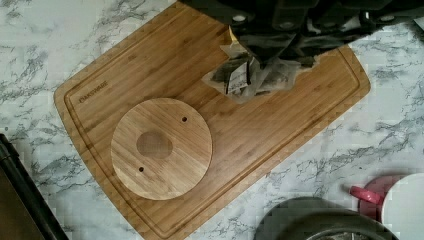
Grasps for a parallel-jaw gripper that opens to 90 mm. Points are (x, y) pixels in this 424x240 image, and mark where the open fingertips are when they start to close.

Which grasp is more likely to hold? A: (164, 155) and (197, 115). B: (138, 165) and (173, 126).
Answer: B

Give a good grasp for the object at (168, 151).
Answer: [[150, 165], [161, 126]]

